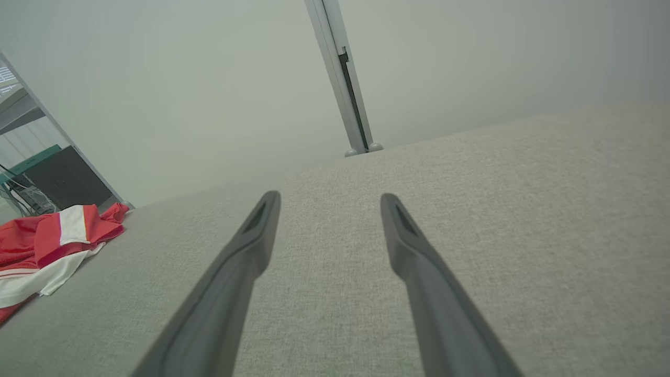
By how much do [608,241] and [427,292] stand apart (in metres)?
0.20

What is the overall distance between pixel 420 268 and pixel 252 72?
27.08 inches

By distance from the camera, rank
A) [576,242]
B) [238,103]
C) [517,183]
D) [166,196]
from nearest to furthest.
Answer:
[576,242] < [517,183] < [238,103] < [166,196]

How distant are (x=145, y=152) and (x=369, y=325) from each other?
0.96 m

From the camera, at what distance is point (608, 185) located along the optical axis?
0.697ft

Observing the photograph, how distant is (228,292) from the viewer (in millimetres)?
65

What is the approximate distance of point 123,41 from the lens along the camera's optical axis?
0.64 metres

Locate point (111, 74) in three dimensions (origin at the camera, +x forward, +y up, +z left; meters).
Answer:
(0.703, 0.318, 0.631)

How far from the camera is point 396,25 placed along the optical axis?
0.54 metres

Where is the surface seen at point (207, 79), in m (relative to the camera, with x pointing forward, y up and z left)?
(0.670, 0.281, 0.334)

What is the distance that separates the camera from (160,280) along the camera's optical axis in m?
0.29

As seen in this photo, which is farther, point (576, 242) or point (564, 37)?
point (564, 37)

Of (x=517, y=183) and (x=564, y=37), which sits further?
(x=564, y=37)

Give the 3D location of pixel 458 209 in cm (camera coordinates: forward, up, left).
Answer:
(24.2, -2.3, -11.9)

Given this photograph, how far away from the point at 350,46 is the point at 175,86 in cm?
49.2

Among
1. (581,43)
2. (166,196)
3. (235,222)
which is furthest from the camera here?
(166,196)

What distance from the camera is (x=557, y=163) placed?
0.832 ft

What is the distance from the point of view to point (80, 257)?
0.40 metres

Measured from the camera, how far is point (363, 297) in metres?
0.20

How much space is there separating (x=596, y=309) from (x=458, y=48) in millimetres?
560

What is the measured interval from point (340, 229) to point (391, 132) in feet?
1.57

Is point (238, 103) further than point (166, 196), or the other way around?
point (166, 196)

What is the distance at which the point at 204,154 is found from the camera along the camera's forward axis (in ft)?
2.67
